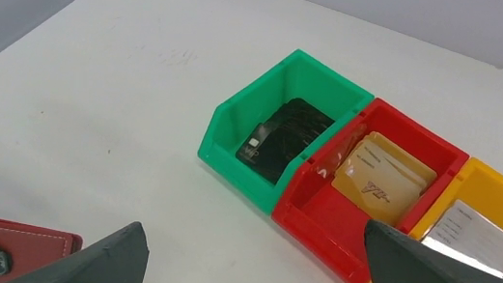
1. If someone accidentally deleted half the image and the wallet at (21, 248) survived, which half went, left or right?
Right
2. If I slice the image with a vertical cut through the gripper, which piece, left or right, would contain the wallet at (21, 248)?
Left
